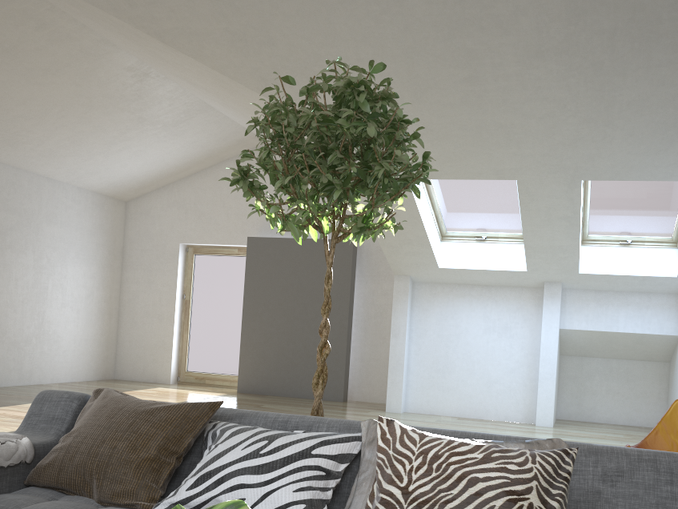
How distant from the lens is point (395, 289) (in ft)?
29.1

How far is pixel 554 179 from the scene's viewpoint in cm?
648

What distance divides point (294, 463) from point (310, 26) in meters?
4.11

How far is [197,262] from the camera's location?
11.3 m

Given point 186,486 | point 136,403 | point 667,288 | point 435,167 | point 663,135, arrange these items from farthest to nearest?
1. point 667,288
2. point 435,167
3. point 663,135
4. point 136,403
5. point 186,486

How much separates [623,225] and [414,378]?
3113mm

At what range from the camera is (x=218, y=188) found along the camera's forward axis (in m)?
11.0

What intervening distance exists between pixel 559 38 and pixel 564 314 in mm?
4127

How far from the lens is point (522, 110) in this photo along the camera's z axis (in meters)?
5.75

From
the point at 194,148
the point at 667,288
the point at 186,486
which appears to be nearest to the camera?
the point at 186,486

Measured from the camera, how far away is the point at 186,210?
11190 mm

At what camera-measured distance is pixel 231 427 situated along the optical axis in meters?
2.24

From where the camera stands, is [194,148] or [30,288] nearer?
[30,288]

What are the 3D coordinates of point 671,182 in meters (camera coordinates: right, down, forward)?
(3.23, -0.71, 6.77)

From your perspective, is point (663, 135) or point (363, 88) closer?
point (363, 88)

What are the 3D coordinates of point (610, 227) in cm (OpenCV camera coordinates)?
(299, -30, 769)

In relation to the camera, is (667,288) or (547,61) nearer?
(547,61)

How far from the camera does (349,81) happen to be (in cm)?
249

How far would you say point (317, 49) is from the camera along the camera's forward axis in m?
5.65

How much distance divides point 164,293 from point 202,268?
0.69 metres

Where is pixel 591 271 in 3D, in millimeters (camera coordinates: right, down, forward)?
(2863, 187, 7893)

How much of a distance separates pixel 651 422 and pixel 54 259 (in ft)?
27.0

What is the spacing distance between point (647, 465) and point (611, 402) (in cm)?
743
